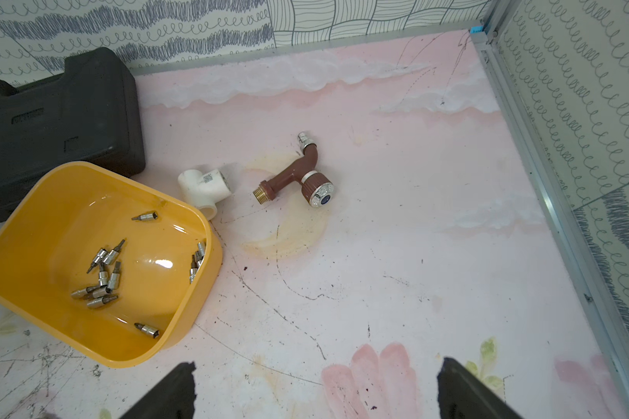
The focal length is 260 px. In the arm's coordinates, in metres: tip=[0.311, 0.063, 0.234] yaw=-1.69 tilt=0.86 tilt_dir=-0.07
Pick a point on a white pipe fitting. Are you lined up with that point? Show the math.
White pipe fitting: at (205, 188)
Spot straight below the gripper: (324, 352)
Gap right in the image ≈ -0.150 m
Gap up in the image ≈ 0.177 m
Image right, in the arm's axes = (cos(yaw), sin(yaw)) = (cos(-1.69), sin(-1.69)) = (-0.119, -0.993)
Image up, in the arm's axes = (-sin(yaw), cos(yaw)) = (0.993, -0.119)
Move = gap right × image right + gap up × image up = -0.150 × (-0.119, -0.993) + 0.177 × (0.993, -0.119) = (0.194, 0.128) m
Target = tip + move = (0.311, 0.063) + (0.194, 0.128) = (0.505, 0.191) m
Distance to move = √(0.194² + 0.128²) = 0.232 m
Lined up (within 0.02 m)? 0.232 ≥ 0.02, so no
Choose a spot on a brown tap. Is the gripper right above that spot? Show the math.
Brown tap: at (318, 188)
Spot straight below the gripper: (324, 352)
Gap right in the image ≈ -0.006 m
Gap up in the image ≈ 0.173 m
Image right, in the arm's axes = (cos(yaw), sin(yaw)) = (cos(-1.69), sin(-1.69)) = (-0.119, -0.993)
Image up, in the arm's axes = (-sin(yaw), cos(yaw)) = (0.993, -0.119)
Move = gap right × image right + gap up × image up = -0.006 × (-0.119, -0.993) + 0.173 × (0.993, -0.119) = (0.173, -0.015) m
Target = tip + move = (0.311, 0.063) + (0.173, -0.015) = (0.484, 0.048) m
Distance to move = √(0.173² + (-0.015)²) = 0.174 m
Lined up (within 0.02 m)? 0.174 ≥ 0.02, so no
